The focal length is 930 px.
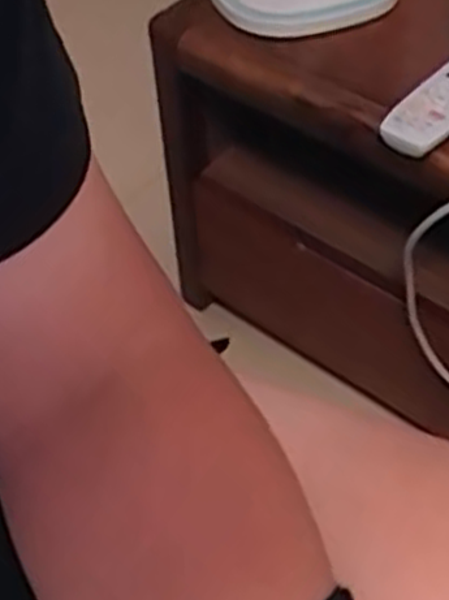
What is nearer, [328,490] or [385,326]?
[328,490]

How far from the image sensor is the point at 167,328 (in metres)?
0.333

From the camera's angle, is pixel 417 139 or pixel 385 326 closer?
pixel 417 139

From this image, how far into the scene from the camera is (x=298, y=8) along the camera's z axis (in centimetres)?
88.5

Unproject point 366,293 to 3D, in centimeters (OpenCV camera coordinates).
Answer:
(14.3, -0.7, 93.8)

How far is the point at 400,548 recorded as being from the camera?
38.1 cm

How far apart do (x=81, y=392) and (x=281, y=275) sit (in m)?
0.691

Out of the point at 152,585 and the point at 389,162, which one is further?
the point at 389,162

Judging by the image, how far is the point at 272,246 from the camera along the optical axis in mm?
1002

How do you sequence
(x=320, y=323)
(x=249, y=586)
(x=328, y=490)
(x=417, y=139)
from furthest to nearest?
1. (x=320, y=323)
2. (x=417, y=139)
3. (x=328, y=490)
4. (x=249, y=586)

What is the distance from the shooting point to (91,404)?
0.323 m

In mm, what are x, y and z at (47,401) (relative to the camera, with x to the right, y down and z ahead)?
(-59, 34, 325)

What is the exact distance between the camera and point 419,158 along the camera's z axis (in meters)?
0.757

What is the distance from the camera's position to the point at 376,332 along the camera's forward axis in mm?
945

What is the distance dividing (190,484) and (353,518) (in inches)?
3.72

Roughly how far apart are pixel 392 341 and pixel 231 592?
2.110 ft

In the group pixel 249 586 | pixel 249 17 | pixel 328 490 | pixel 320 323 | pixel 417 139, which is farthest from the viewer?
pixel 320 323

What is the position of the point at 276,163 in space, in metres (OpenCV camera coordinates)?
(0.052, -0.137, 0.928)

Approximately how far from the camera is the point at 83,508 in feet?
1.076

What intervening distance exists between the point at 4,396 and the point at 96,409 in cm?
3.2

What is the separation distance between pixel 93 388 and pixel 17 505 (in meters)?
0.054

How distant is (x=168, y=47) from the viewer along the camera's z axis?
0.913 m

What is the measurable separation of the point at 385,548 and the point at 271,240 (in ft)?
2.095
